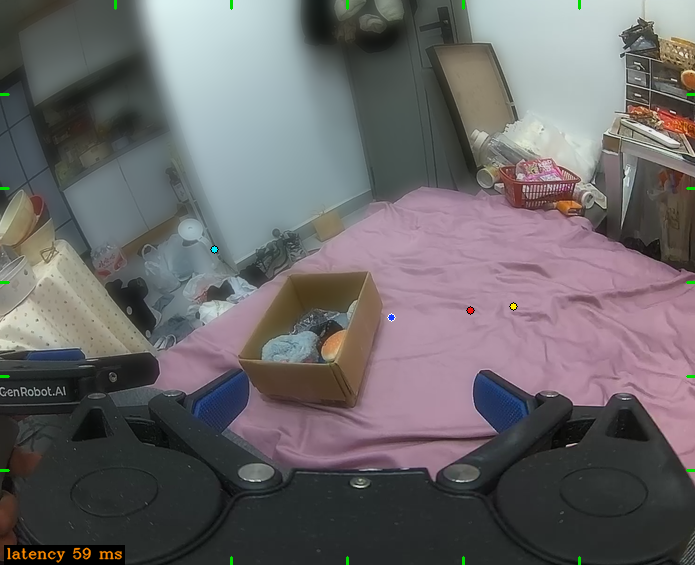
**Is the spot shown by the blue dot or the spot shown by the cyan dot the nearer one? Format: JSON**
{"answer": "spot shown by the blue dot"}

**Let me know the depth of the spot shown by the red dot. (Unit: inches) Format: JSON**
{"answer_in": 21.2}

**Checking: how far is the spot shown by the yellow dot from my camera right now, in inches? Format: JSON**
{"answer_in": 20.2}

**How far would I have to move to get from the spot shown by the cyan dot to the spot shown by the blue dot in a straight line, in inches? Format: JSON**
{"answer_in": 52.6}

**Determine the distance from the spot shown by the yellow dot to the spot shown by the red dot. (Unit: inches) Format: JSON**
{"answer_in": 2.9}

